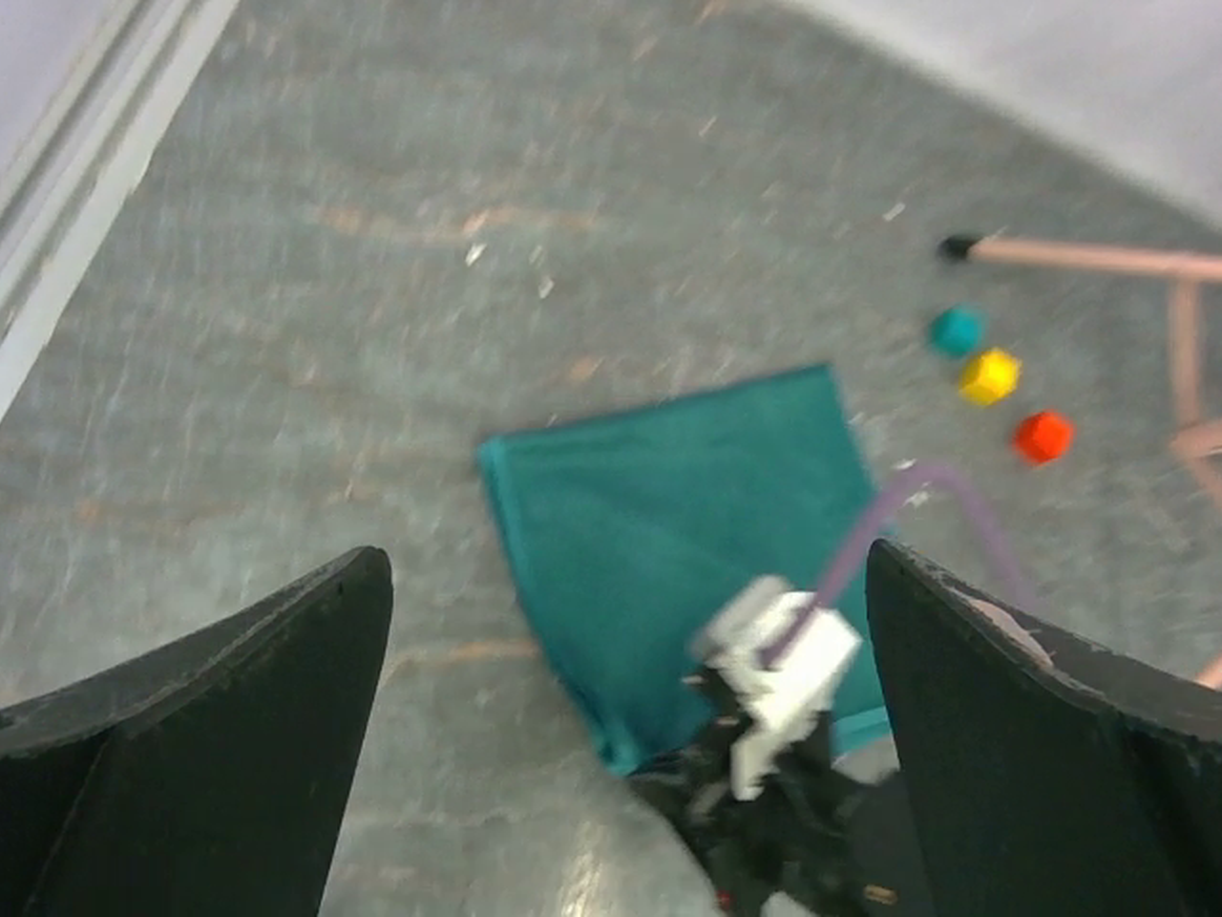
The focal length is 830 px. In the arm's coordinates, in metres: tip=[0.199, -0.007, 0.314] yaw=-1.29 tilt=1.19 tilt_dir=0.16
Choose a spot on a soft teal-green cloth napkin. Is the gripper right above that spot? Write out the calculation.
Soft teal-green cloth napkin: pixel (665, 501)
Where the gripper would land: (452, 659)
Gap right in the picture ≈ 0.121 m
Gap up in the picture ≈ 0.094 m
Picture right, in the arm's axes = (cos(yaw), sin(yaw)) = (cos(-1.29), sin(-1.29)) = (0.277, -0.961)
Picture up, in the arm's axes = (-sin(yaw), cos(yaw)) = (0.961, 0.277)
Move = gap right × picture right + gap up × picture up = 0.121 × (0.277, -0.961) + 0.094 × (0.961, 0.277) = (0.124, -0.090) m
Goal = tip + move = (0.199, -0.007) + (0.124, -0.090) = (0.323, -0.097) m
Distance to move = √(0.124² + (-0.090)²) = 0.153 m
Lined up (within 0.02 m)? 0.153 ≥ 0.02, so no
